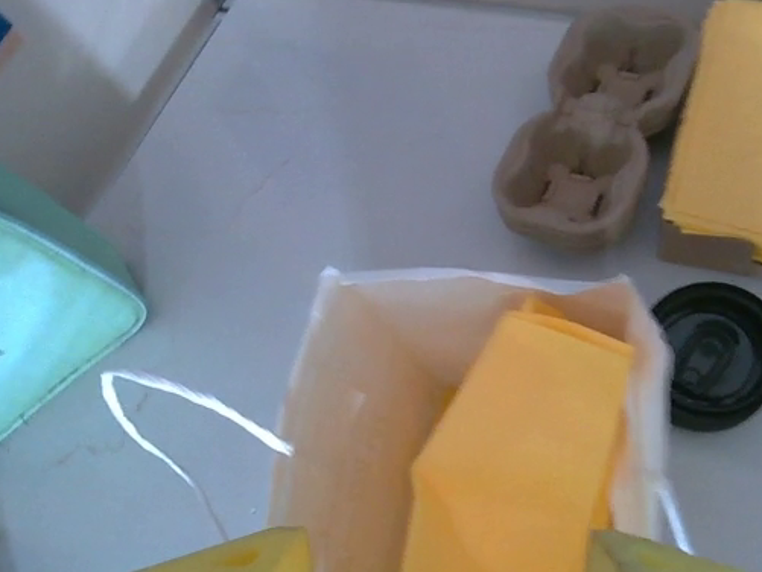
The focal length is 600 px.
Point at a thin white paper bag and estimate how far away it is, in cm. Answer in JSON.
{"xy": [358, 422], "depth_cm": 26.5}
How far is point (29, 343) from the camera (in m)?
0.510
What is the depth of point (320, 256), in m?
0.562
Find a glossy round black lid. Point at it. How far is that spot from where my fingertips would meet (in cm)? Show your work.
Where the fingertips would meet: pixel (449, 557), depth ≈ 9.4 cm
Glossy round black lid: pixel (718, 356), depth ≈ 39.0 cm
Forward = object depth - fingertip depth = 39.0 - 9.4 = 29.6 cm
Right of the fingertips ≈ 18.0 cm
Down from the fingertips ≈ -2.5 cm
Total distance = √(forward² + right² + down²) = √(29.6² + 18.0² + (-2.5)²) = 34.7 cm
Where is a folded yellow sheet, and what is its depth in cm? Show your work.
Position in the image: (513, 479)
Opposite edges: (412, 505), (609, 522)
Apparent size = √((609 - 412)² + (522 - 505)²) = 198 px
True size ≈ 7.6 cm
Depth = focal length × true size / apparent size = 600 × 7.6 / 198 = 23.0 cm
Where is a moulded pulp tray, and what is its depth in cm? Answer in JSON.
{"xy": [598, 122], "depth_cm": 45.2}
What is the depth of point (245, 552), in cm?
8.1
